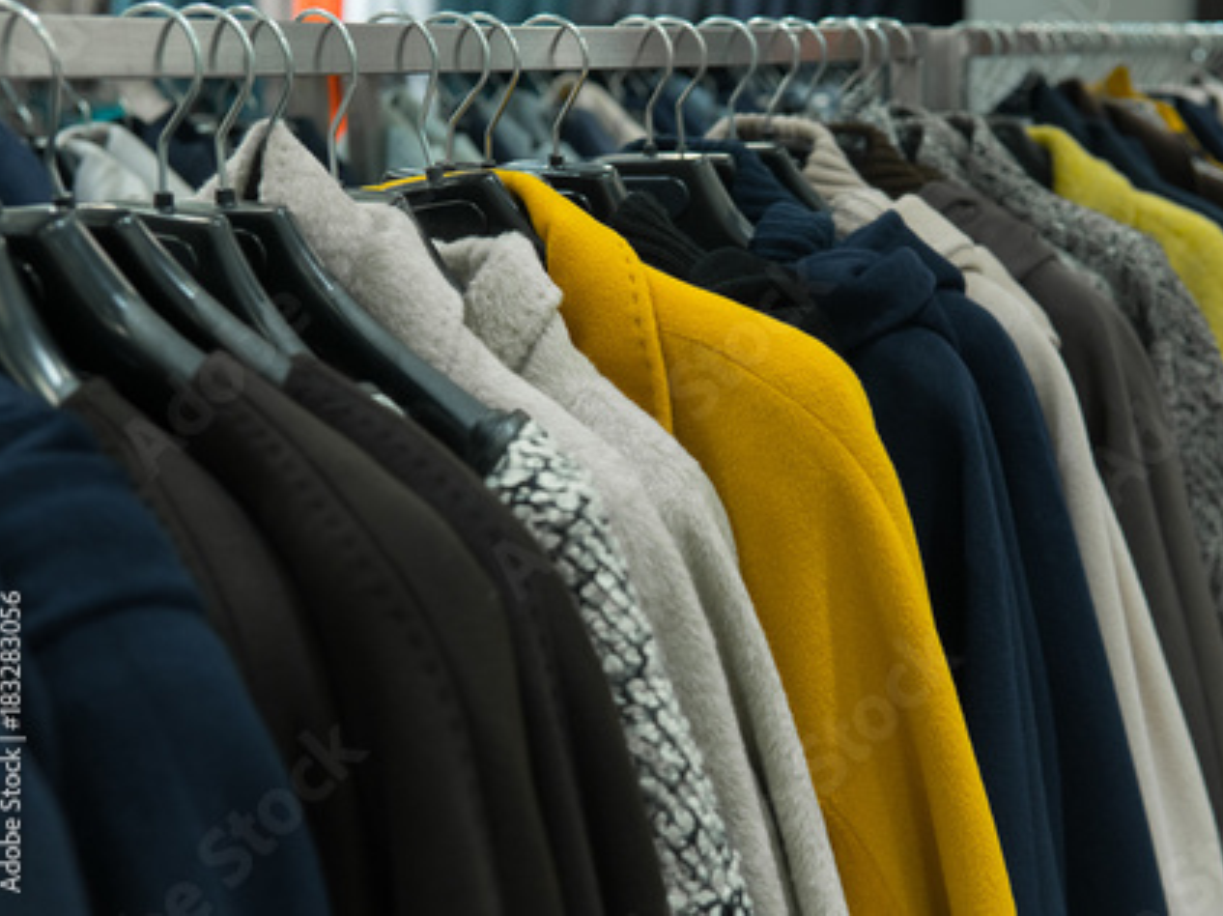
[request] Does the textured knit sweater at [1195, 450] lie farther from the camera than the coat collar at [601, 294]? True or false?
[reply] True.
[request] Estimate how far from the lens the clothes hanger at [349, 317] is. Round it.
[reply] 136 cm.
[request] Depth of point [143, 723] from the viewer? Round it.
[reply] 110 cm.
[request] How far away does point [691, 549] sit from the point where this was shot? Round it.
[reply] 141 cm.
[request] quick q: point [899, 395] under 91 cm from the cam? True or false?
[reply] False.
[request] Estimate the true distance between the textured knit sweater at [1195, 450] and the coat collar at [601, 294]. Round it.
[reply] 62 cm.
